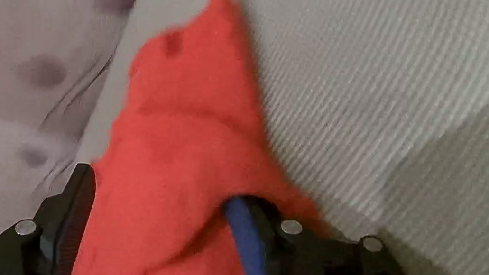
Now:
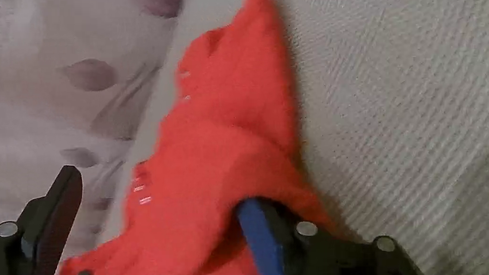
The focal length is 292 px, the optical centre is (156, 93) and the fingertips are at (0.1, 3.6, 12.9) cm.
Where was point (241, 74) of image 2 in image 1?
[202, 72]
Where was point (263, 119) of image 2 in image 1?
[234, 119]
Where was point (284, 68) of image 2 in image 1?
[247, 67]
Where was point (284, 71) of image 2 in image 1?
[247, 69]
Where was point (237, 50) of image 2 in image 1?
[199, 47]
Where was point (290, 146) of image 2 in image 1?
[261, 146]
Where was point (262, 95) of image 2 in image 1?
[230, 96]
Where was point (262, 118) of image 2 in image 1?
[232, 118]
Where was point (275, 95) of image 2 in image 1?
[243, 95]
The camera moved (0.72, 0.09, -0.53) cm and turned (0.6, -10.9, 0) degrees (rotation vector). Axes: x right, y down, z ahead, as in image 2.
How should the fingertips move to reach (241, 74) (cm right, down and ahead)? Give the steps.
Match in image 1: (202, 72)
Lens distortion: too large to triangulate
Depth by eye ≈ 16.3 cm
Right of the camera ≈ 4.9 cm
Down from the camera ≈ -1.1 cm
From the fingertips = (right, down, depth) - fingertips = (4.9, -1.1, 16.3) - (0.1, 3.6, 12.9) = (4.8, -4.7, 3.4) cm
If I closed now, would that point be between the fingertips? no
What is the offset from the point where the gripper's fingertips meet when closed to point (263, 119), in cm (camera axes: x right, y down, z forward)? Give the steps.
Match in image 1: (234, 119)
Lens distortion: too large to triangulate
Depth by eye ≈ 13.9 cm
Right of the camera ≈ 5.4 cm
Down from the camera ≈ 1.3 cm
From the fingertips = (right, down, depth) - fingertips = (5.4, 1.3, 13.9) - (0.1, 3.6, 12.9) = (5.3, -2.3, 1.0) cm
If I closed now, would that point be between the fingertips? no
